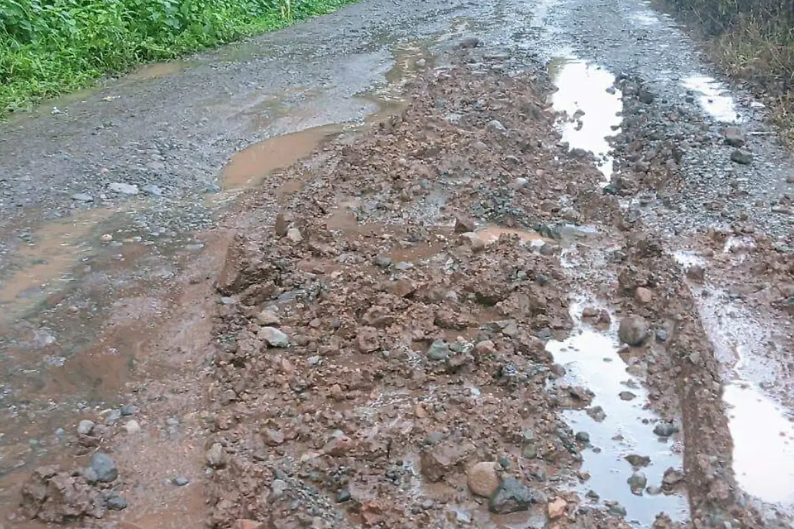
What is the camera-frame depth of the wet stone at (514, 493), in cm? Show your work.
Edge pixels: (490, 500), (533, 500)
Real span parallel to the image plane ≈ 12.9 cm
Span in pixels = 533 - 490 = 43 px
Focal length ≈ 900 px
Depth = focal length × real span / span in pixels = 900 × 12.9 / 43 = 270.0 cm
